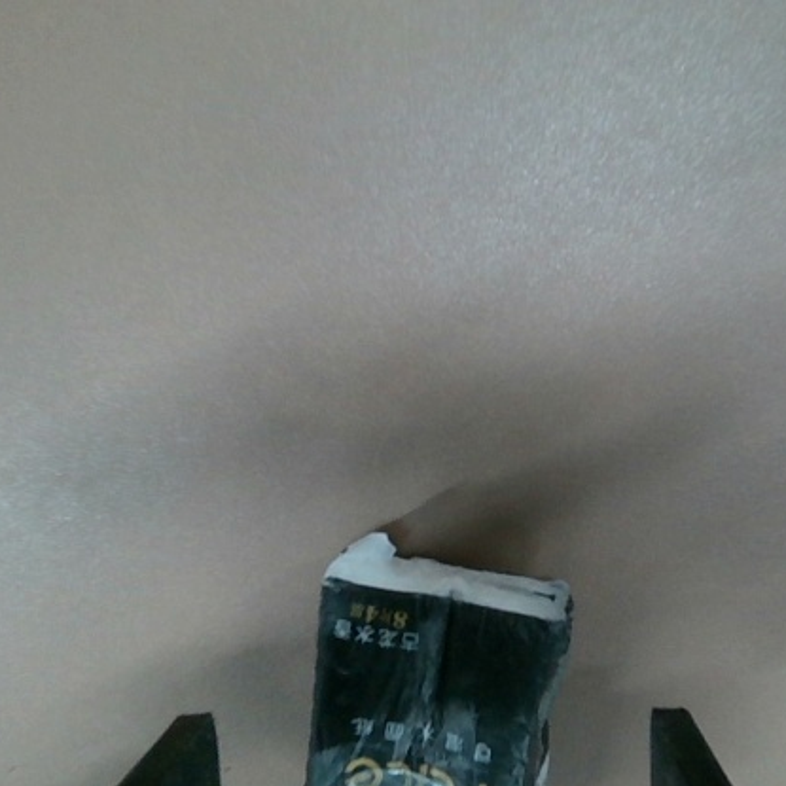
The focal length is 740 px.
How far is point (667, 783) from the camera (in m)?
0.134
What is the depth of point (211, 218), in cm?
15.9
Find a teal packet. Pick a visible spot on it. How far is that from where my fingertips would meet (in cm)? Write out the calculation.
Where the fingertips would meet: at (435, 724), depth ≈ 16.4 cm
Teal packet: at (438, 658), depth ≈ 15.4 cm
Ahead = object depth - fingertip depth = 15.4 - 16.4 = -1.0 cm
Right of the fingertips ≈ 0.1 cm
Down from the fingertips ≈ -1.8 cm
Total distance = sqrt(ahead^2 + right^2 + down^2) = sqrt((-1.0)^2 + 0.1^2 + (-1.8)^2) = 2.1 cm
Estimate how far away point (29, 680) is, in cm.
18.7
